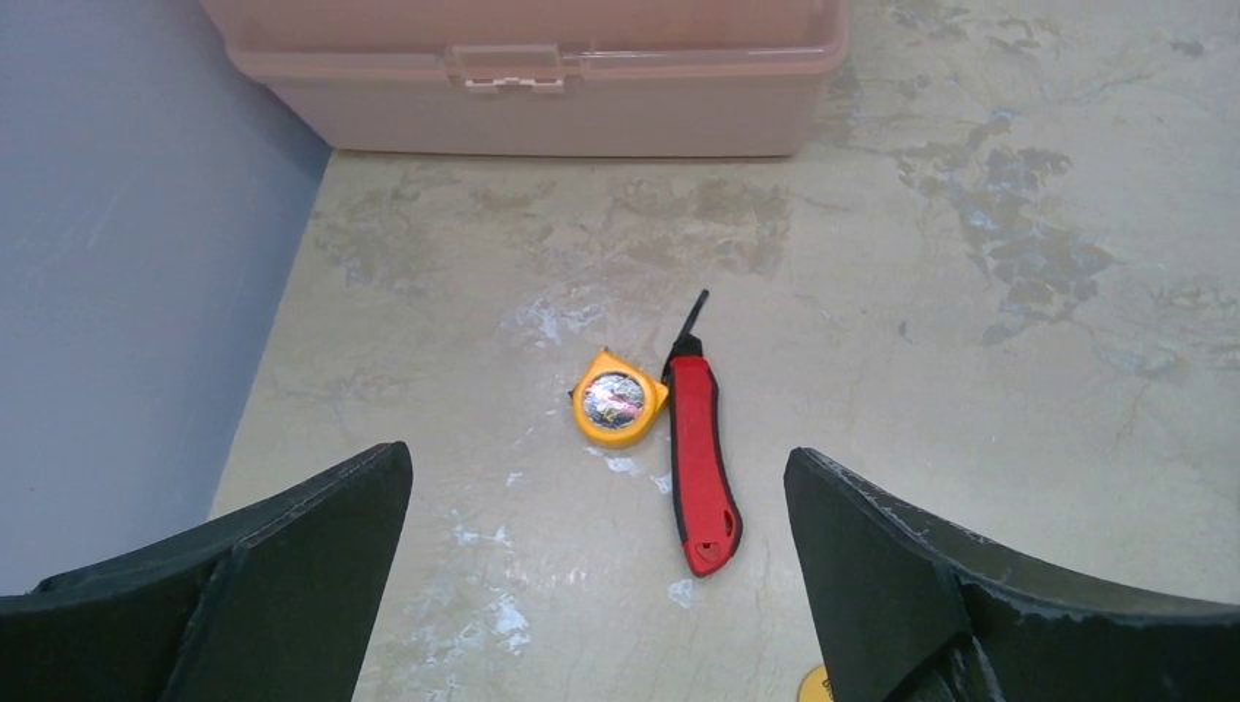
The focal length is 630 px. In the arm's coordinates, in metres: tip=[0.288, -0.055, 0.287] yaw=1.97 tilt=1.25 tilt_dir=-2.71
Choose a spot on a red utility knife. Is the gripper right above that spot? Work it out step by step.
Red utility knife: pixel (708, 515)
Where the gripper would land: (663, 563)
Gap right in the picture: about 0.030 m
Gap up in the picture: about 0.027 m
Picture right, in the arm's axes = (cos(yaw), sin(yaw)) = (cos(1.97), sin(1.97)) = (-0.389, 0.921)
Picture up, in the arm's axes = (-sin(yaw), cos(yaw)) = (-0.921, -0.389)
Move = gap right * picture right + gap up * picture up = 0.030 * (-0.389, 0.921) + 0.027 * (-0.921, -0.389) = (-0.037, 0.017) m
New position = tip + move = (0.288, -0.055) + (-0.037, 0.017) = (0.251, -0.038) m
Length of the move = sqrt((-0.037)^2 + 0.017^2) = 0.041 m
Lined up (within 0.02 m)? 0.041 >= 0.02, so no
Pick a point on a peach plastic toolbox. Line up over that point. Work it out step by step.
Peach plastic toolbox: pixel (427, 76)
Where the gripper would land: (663, 563)
Gap right in the picture: about -0.146 m
Gap up in the picture: about 0.303 m
Picture right, in the arm's axes = (cos(yaw), sin(yaw)) = (cos(1.97), sin(1.97)) = (-0.389, 0.921)
Picture up, in the arm's axes = (-sin(yaw), cos(yaw)) = (-0.921, -0.389)
Move = gap right * picture right + gap up * picture up = -0.146 * (-0.389, 0.921) + 0.303 * (-0.921, -0.389) = (-0.222, -0.252) m
New position = tip + move = (0.288, -0.055) + (-0.222, -0.252) = (0.066, -0.307) m
Length of the move = sqrt((-0.222)^2 + (-0.252)^2) = 0.336 m
Lined up already (within 0.02 m)? 0.336 >= 0.02, so no
